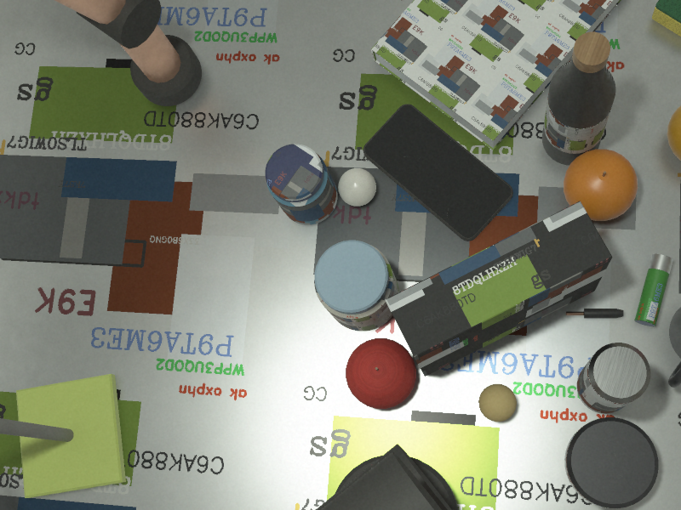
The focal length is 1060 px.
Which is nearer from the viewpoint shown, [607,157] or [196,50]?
[607,157]

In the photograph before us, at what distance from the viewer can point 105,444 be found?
42.86 inches

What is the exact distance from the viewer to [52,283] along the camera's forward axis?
3.777 feet

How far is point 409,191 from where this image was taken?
1.11m

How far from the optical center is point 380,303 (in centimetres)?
100.7

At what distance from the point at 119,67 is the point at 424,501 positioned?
26.83 inches

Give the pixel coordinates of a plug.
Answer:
(598,313)

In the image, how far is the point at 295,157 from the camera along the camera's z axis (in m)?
1.04

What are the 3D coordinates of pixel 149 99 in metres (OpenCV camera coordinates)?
(-0.211, -0.172, 1.168)

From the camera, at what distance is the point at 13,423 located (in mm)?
957

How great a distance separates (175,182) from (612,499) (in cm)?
55.9

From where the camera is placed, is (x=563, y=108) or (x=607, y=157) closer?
(x=563, y=108)

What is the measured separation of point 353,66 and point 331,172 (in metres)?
0.12

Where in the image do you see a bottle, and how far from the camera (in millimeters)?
(579,100), 947 millimeters

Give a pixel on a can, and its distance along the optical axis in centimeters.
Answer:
(613,378), 91.8 centimeters

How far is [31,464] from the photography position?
1.09 m

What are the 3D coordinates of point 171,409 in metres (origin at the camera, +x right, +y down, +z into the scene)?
(-0.176, 0.161, 1.103)

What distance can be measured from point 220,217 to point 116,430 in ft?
0.82

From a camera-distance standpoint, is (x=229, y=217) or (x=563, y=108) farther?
(x=229, y=217)

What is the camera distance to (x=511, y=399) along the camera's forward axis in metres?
1.03
